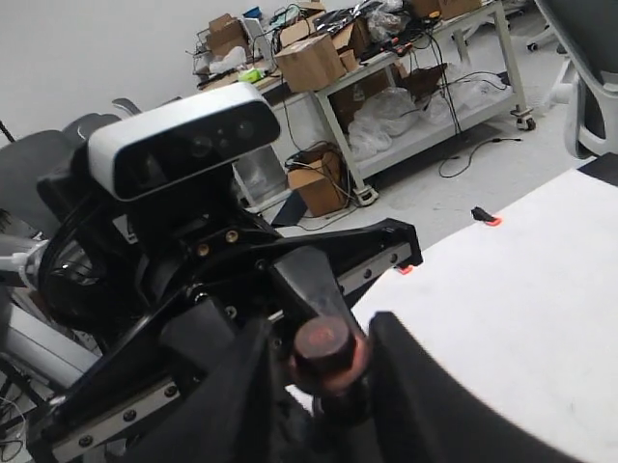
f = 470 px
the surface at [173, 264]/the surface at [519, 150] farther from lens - The surface at [519, 150]
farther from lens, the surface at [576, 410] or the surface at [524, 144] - The surface at [524, 144]
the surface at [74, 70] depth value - 3.39 m
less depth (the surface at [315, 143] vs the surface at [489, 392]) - The surface at [489, 392]
